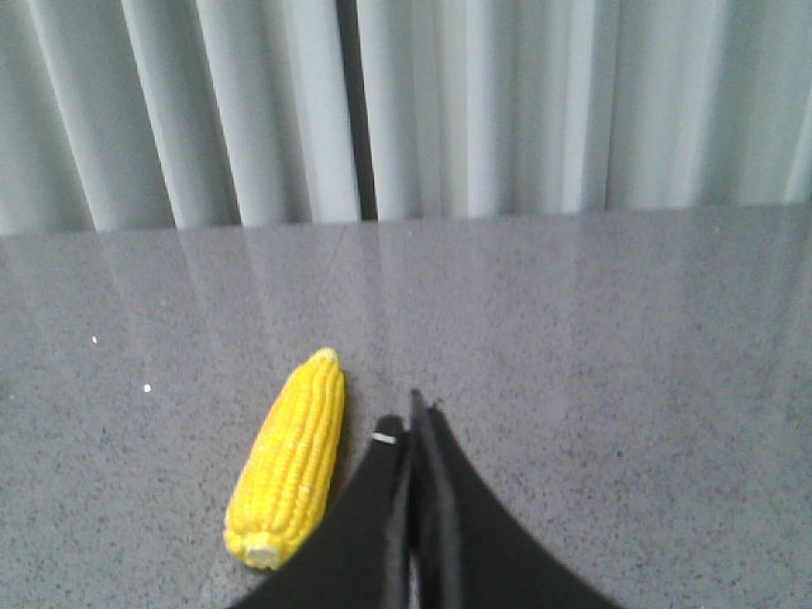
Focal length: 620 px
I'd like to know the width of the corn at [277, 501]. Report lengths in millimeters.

48 mm

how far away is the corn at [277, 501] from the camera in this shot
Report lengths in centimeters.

32.6 cm

